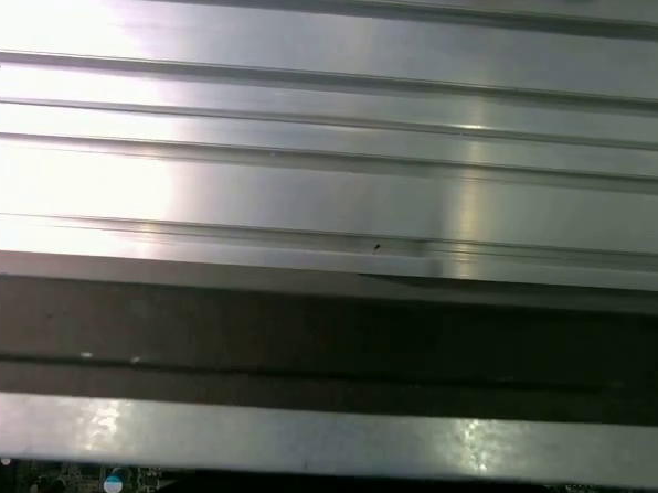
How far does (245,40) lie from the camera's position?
207 mm

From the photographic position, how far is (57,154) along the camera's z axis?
20.5 centimetres

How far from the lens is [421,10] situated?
21.3cm

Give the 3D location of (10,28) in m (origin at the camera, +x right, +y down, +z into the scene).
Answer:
(-0.151, -0.104, 0.203)

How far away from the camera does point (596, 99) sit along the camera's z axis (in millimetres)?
215

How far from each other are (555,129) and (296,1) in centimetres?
14.0

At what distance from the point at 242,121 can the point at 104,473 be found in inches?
6.74

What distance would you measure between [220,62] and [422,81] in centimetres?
9.7

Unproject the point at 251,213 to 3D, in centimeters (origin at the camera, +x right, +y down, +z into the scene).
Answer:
(-3.8, -1.6, 21.3)

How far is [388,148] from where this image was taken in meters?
0.214

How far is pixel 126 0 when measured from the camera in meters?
0.205

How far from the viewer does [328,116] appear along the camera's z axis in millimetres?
211

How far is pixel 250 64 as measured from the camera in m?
0.207

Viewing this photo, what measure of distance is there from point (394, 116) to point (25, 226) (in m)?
0.186

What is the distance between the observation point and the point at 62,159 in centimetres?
20.5

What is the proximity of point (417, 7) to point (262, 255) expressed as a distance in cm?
14.2

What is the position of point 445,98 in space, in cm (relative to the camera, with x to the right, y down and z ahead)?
(5.6, -7.1, 21.3)

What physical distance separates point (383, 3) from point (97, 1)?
0.137m
